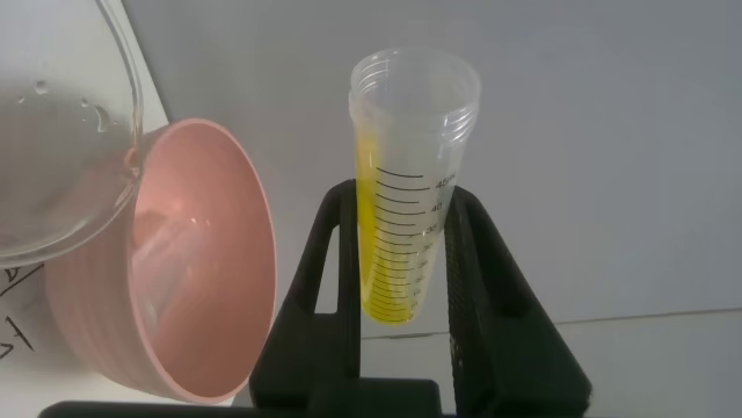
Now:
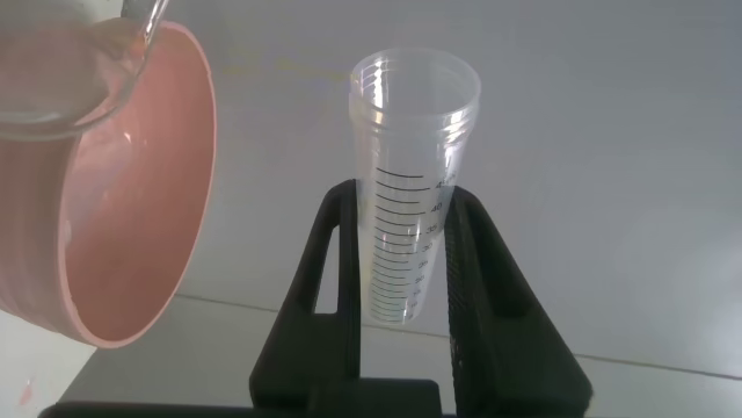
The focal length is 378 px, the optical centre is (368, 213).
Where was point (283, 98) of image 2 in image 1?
[315, 146]
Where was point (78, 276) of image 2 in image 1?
[183, 347]
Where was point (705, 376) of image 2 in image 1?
out of view
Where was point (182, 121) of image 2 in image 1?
[233, 194]
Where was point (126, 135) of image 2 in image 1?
[193, 220]
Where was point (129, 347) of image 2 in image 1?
hidden
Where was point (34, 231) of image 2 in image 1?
[119, 317]
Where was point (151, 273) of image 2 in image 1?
[240, 331]
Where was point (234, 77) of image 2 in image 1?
[269, 142]
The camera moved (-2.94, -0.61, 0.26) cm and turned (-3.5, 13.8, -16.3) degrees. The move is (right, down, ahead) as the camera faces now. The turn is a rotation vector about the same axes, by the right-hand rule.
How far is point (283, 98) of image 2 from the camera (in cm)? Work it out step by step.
In image 1: (315, 146)
Lens distortion: small
With the camera's turn undone = (315, 146) rotated by (3.5, -13.8, 16.3) degrees = (243, 91)
Parallax in x = 243 - 283 = -40 px
Pixels from centre = 243 - 368 = -125 px
Depth = (focal length × move right - pixels from centre × move ahead) / parallax = (378 × (-2.94) - (-125) × 0.26) / (-40) = (-1111.32 - (-32.5)) / (-40) = -1078.82 / (-40) = 27.0 cm
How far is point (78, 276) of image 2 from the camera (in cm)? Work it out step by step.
In image 1: (183, 347)
Lens distortion: small
With the camera's turn undone = (183, 347) rotated by (3.5, -13.8, 16.3) degrees = (23, 263)
Parallax in x = 23 - 78 = -55 px
Pixels from centre = 23 - 368 = -345 px
Depth = (focal length × move right - pixels from centre × move ahead) / parallax = (378 × (-2.94) - (-345) × 0.26) / (-55) = (-1111.32 - (-89.7)) / (-55) = -1021.62 / (-55) = 18.6 cm
